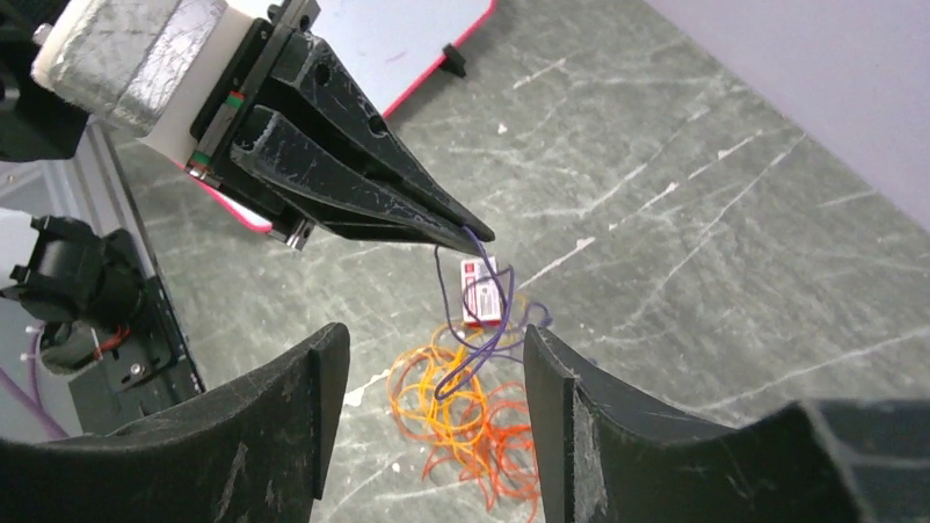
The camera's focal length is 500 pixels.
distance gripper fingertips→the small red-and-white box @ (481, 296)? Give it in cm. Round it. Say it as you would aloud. thirty-seven centimetres
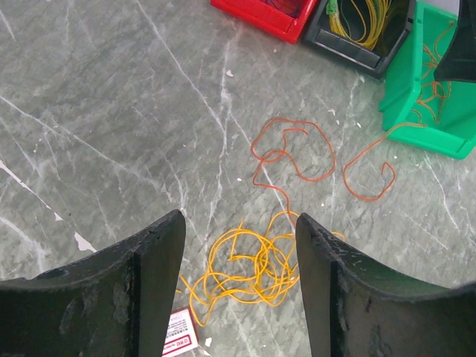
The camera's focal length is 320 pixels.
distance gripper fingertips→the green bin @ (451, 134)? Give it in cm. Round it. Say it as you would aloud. thirty-eight centimetres
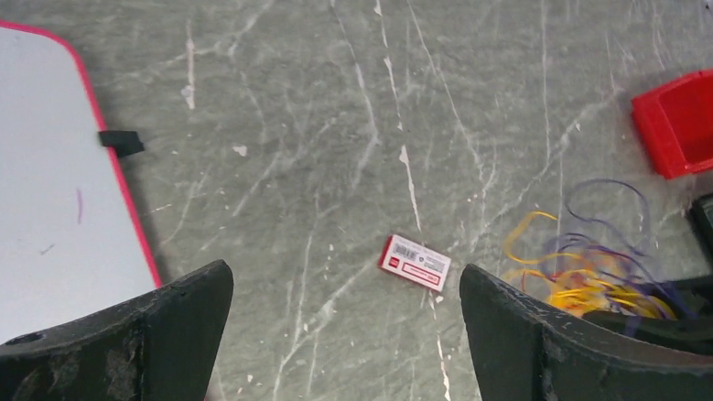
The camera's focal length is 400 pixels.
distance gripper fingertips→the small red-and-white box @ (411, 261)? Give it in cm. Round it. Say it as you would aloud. twenty-seven centimetres
